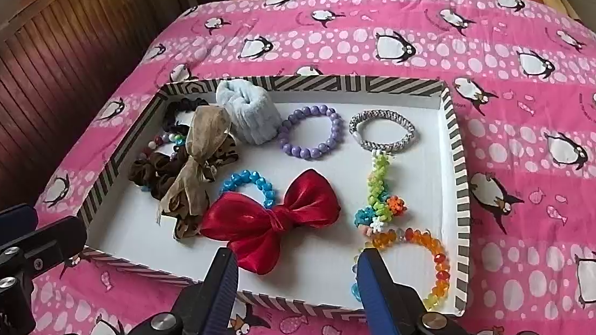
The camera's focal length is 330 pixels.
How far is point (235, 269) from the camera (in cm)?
11.4
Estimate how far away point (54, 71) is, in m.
0.462
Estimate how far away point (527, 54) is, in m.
0.335
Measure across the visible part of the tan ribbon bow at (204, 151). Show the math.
True span ~ 12.2 cm
Opposite edges: (174, 232), (221, 107)
Apparent span = sqrt((221 - 174)**2 + (232 - 107)**2) = 134 px
